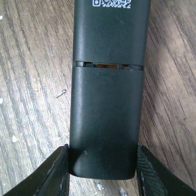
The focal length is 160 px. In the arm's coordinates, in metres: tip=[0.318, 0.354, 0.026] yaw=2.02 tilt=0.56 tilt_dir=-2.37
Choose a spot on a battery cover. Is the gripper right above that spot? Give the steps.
Battery cover: at (105, 118)
Spot straight below the gripper: (108, 155)
Gap right in the picture ≈ 0.000 m
Gap up in the picture ≈ 0.023 m
Picture right, in the arm's axes = (cos(yaw), sin(yaw)) = (cos(2.02), sin(2.02)) = (-0.434, 0.901)
Picture up, in the arm's axes = (-sin(yaw), cos(yaw)) = (-0.901, -0.434)
Move = gap right × picture right + gap up × picture up = 0.000 × (-0.434, 0.901) + 0.023 × (-0.901, -0.434) = (-0.021, -0.010) m
Goal = tip + move = (0.318, 0.354) + (-0.021, -0.010) = (0.297, 0.344) m
Distance to move = √((-0.021)² + (-0.010)²) = 0.023 m
Lined up (within 0.02 m)? 0.023 ≥ 0.02, so no
